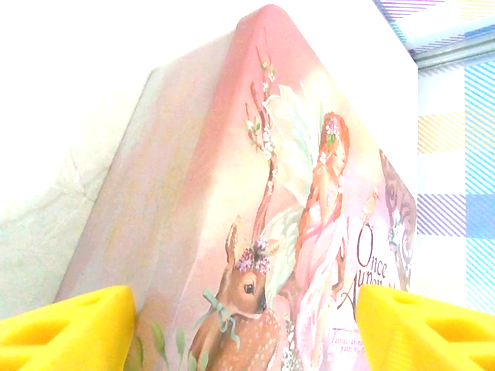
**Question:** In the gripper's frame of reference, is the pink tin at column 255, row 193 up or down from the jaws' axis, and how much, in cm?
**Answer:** 2.2cm up

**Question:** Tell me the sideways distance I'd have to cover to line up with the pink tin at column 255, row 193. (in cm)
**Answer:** 0.4cm to the right

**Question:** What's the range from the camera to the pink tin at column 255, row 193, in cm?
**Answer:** 10.9cm

